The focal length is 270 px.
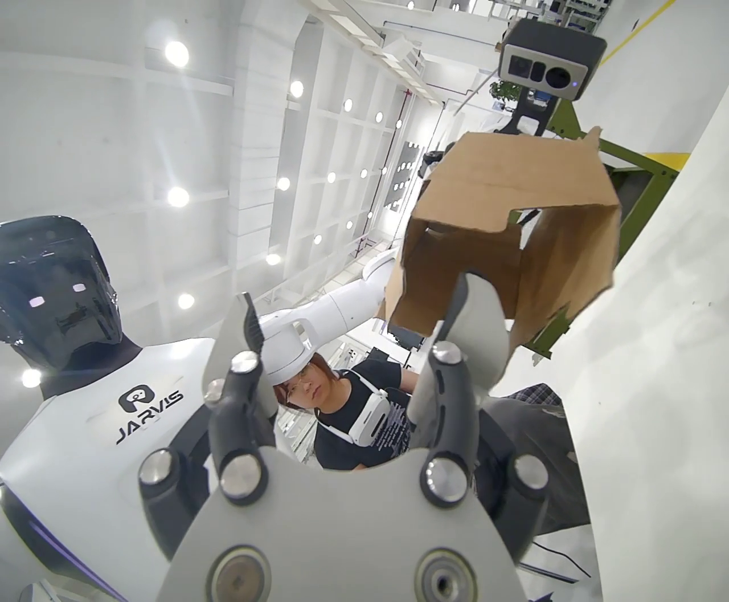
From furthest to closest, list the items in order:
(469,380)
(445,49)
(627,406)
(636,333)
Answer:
(445,49)
(636,333)
(627,406)
(469,380)

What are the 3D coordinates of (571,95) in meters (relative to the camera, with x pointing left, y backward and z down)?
(-0.167, -0.187, -0.147)

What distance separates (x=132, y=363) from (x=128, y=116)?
393.2 cm

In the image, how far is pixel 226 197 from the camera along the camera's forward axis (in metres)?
4.210

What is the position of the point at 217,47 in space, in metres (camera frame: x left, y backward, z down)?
(1.649, -3.183, -2.995)

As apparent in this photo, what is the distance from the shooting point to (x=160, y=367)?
33.8cm

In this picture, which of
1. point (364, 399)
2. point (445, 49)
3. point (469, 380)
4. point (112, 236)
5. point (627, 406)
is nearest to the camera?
point (469, 380)

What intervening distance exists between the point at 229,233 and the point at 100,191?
170.2 cm

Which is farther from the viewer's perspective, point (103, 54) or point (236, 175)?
point (236, 175)

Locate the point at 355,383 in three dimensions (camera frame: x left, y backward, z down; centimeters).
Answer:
(-0.9, -87.0, 30.0)

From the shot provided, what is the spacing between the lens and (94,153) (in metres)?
2.807

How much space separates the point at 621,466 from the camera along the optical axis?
27.7cm

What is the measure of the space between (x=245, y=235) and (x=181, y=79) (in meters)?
2.141

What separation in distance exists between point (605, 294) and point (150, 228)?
4.485m

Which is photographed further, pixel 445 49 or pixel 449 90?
pixel 449 90

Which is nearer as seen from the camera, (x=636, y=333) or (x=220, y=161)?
(x=636, y=333)

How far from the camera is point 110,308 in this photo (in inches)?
16.36

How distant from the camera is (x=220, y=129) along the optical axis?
370.7cm

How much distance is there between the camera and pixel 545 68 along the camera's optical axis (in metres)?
0.182

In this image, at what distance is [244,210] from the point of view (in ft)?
13.962

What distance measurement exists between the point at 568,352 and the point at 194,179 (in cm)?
444.6

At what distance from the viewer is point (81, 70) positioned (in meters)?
2.371

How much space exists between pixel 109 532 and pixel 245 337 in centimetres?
30.6
